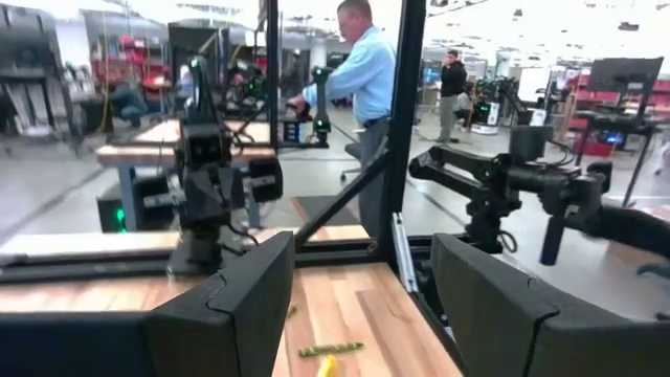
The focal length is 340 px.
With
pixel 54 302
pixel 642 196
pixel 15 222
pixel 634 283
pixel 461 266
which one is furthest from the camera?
pixel 642 196

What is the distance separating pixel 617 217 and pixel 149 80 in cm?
448.1

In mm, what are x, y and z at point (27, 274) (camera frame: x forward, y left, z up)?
(571, 527, -142)

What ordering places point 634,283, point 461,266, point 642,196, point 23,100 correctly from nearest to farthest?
point 461,266 < point 634,283 < point 642,196 < point 23,100

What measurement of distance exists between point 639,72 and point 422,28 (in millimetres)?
3711

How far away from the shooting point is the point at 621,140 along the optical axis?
13.350ft

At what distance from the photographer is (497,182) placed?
70.8 centimetres

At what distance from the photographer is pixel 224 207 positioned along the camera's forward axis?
40.1cm

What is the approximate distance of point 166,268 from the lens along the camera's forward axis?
0.608 metres

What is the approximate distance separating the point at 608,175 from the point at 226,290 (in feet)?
2.435

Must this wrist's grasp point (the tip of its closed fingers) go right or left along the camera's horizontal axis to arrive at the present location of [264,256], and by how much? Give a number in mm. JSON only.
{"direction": "left", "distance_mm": 29}

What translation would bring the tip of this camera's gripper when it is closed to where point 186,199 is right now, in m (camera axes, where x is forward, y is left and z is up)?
(0.320, 0.202, 0.009)

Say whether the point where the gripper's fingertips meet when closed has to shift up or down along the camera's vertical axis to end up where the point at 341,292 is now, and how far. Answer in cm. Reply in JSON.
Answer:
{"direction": "down", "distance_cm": 16.2}

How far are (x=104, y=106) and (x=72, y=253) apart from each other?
4.014 m

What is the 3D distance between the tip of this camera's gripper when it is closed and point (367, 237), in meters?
0.701

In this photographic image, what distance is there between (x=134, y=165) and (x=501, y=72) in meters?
4.784

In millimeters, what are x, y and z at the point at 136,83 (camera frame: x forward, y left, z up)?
(3893, 2330, 1251)

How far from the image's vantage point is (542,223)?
314.6 cm

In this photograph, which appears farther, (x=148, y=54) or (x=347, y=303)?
(x=148, y=54)

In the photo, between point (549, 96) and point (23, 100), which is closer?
point (23, 100)

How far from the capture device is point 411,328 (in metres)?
0.528

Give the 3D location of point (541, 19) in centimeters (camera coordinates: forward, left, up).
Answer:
(432.8, -263.7, 221.9)

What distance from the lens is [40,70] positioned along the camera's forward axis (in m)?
3.620

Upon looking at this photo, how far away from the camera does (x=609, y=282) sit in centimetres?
219.4

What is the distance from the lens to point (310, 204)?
121.84 inches

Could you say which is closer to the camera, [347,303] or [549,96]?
[347,303]

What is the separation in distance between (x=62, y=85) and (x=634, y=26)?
6.605 metres
